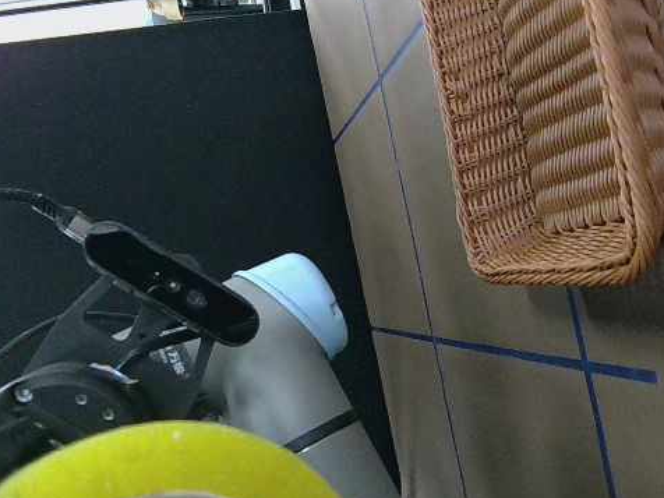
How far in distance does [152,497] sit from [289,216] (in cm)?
120.3

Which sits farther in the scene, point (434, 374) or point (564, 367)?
point (434, 374)

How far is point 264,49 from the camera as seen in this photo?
1.40 meters

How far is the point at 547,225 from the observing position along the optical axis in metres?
0.56

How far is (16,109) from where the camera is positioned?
131.6 centimetres

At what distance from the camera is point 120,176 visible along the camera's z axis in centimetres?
133.7

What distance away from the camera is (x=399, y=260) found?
1.07m

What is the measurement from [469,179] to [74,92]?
1.04m

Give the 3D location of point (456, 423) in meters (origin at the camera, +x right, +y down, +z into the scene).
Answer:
(0.178, 0.250, 0.936)

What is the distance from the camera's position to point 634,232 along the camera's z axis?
37.4 centimetres

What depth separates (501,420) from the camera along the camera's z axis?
2.544ft

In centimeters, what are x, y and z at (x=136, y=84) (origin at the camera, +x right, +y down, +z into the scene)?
(-41.8, -35.2, 135.7)

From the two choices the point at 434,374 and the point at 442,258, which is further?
the point at 434,374

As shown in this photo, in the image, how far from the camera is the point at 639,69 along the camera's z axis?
0.39 meters

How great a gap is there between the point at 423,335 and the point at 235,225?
1.718 ft

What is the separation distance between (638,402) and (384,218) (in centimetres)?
63.7

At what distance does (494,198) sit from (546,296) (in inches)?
4.35

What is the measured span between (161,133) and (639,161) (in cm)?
114.2

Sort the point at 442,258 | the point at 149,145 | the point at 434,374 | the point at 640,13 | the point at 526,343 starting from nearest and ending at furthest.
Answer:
the point at 640,13, the point at 526,343, the point at 442,258, the point at 434,374, the point at 149,145

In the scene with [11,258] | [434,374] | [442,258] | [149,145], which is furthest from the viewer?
[149,145]

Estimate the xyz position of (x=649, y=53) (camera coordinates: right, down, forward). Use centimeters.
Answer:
(18.8, -11.6, 39.2)

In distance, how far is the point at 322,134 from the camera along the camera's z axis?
140.1 cm

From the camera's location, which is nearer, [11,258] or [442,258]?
[442,258]
